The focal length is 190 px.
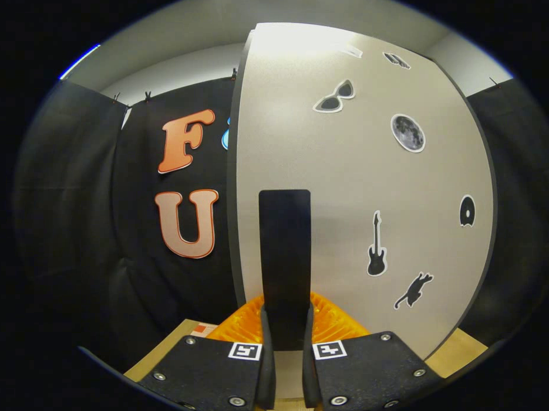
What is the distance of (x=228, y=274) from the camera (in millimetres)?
693

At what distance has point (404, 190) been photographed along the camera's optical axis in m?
0.145

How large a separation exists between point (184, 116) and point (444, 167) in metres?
0.977

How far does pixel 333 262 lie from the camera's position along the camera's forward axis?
0.150m

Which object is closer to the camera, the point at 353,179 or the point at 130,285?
the point at 353,179

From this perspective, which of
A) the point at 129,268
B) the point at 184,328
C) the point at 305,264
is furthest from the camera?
the point at 129,268

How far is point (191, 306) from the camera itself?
2.402ft

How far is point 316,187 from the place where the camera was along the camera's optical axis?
0.152 m

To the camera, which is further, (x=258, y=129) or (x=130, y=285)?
(x=130, y=285)

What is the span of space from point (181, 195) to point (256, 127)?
0.674m

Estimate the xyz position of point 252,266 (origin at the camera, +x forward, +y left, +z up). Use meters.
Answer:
(0.152, 0.019, -0.058)

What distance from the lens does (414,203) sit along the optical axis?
0.145 meters

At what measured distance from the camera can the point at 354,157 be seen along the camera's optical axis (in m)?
0.148

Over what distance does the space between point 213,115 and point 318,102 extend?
756mm

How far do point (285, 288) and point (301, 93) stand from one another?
18.8 cm

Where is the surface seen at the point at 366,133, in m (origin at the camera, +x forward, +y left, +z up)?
(0.146, -0.081, 0.074)

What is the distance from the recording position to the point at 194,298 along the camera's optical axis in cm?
72.6
